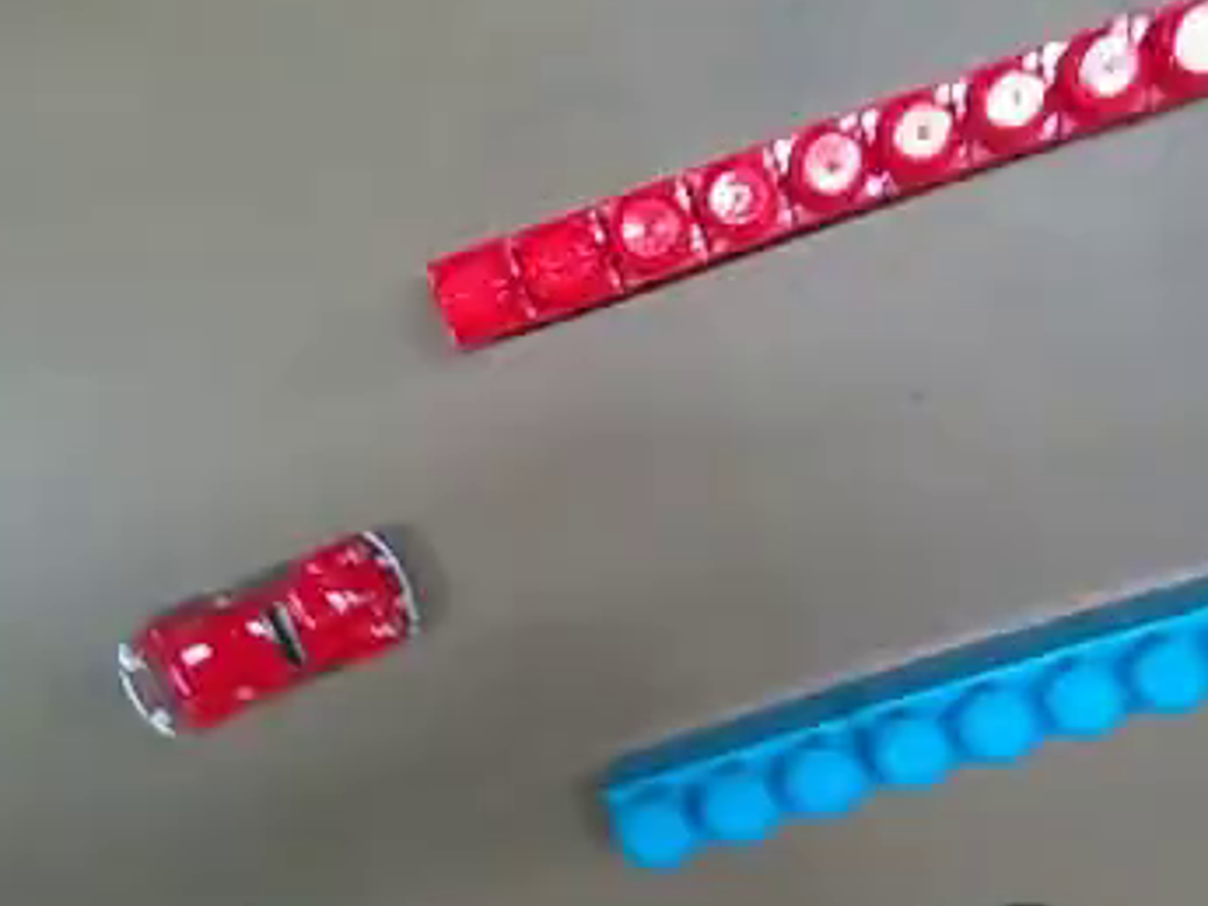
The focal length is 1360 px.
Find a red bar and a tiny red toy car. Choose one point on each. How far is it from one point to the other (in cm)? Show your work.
Red bar: at (1122, 68), depth ≈ 43.5 cm
Tiny red toy car: at (337, 606), depth ≈ 48.9 cm
Offset in the image plane ≈ 32.1 cm
Depth offset = 48.9 - 43.5 = 5.4 cm
Total distance = √(offset in the image plane² + depth offset²) = √(32.1² + 5.4²) = 32.6 cm
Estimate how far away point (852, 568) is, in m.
0.515
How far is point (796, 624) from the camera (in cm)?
52.0
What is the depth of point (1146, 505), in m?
0.508
